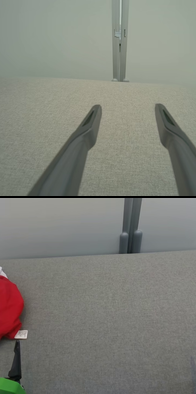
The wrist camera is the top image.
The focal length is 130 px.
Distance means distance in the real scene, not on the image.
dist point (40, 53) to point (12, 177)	733 millimeters.
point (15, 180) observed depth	204 millimeters.
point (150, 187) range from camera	171 millimeters.
